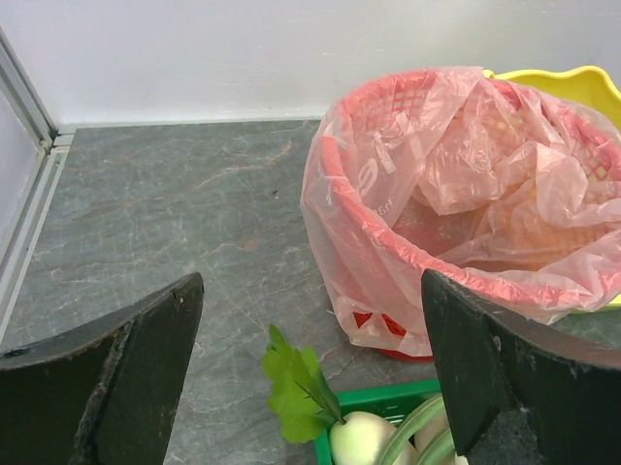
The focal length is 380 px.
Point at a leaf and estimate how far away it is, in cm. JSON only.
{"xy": [303, 401], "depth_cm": 28.3}
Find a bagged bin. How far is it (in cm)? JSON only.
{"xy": [460, 173], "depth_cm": 36.6}
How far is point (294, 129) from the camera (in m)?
0.65
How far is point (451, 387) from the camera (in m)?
0.12
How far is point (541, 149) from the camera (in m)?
0.33
